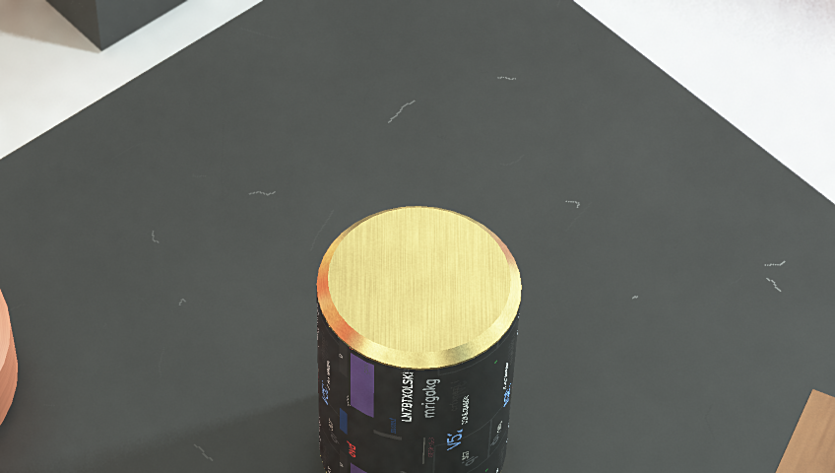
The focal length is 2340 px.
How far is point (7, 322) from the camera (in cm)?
92.2
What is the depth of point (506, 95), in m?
1.047
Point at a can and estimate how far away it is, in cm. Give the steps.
Position in the image: (416, 345)
Edge pixels: (317, 339), (516, 339)
Apparent size = 516 − 317 = 199 px
True size ≈ 7.2 cm
Depth = focal length × true size ÷ apparent size = 2340 × 7.2 ÷ 199 = 84.7 cm
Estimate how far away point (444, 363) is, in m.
0.823
